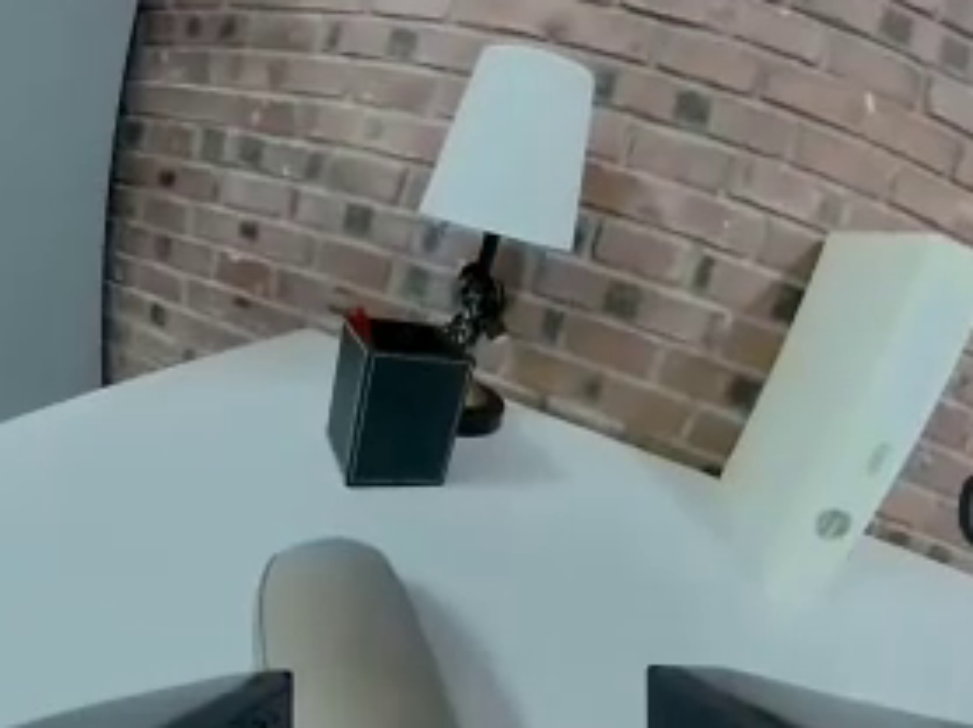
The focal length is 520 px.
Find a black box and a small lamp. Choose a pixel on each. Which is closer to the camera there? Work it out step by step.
Black box: pixel (400, 386), depth ≈ 39.0 cm
Small lamp: pixel (509, 173), depth ≈ 45.6 cm
Comparison: 39.0 < 45.6
Closer to the camera: black box
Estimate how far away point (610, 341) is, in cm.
64.4
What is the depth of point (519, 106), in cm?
44.5
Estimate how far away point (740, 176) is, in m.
0.546
